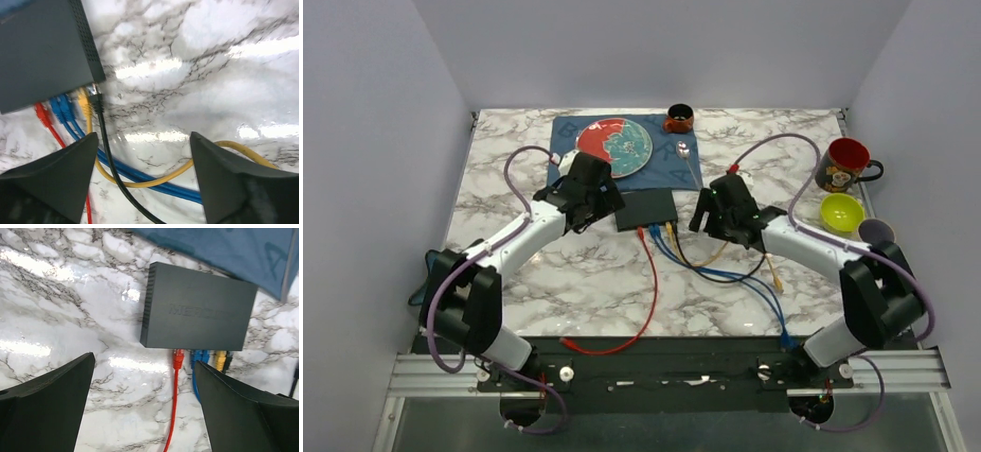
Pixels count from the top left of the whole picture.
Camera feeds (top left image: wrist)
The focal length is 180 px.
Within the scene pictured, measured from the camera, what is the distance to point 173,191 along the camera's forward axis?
8.35 inches

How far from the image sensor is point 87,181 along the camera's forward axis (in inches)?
4.96

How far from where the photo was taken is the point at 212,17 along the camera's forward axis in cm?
16.5

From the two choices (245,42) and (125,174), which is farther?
(125,174)

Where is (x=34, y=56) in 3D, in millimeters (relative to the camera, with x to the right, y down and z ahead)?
(-132, -64, 206)

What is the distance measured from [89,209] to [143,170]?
110 millimetres

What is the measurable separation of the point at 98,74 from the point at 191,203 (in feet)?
0.597

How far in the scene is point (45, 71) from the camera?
0.205m

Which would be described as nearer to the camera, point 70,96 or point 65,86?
point 65,86

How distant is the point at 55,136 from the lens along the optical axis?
244 mm

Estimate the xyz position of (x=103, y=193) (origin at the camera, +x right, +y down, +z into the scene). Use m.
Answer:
(-0.065, 0.110, 0.251)

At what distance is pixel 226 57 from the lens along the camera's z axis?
0.552ft

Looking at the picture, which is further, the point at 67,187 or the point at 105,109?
the point at 105,109

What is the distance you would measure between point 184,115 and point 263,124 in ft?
0.242

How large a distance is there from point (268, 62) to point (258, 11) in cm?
4.3

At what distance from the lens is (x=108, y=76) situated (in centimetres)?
21.0

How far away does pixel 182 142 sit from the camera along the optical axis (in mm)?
200
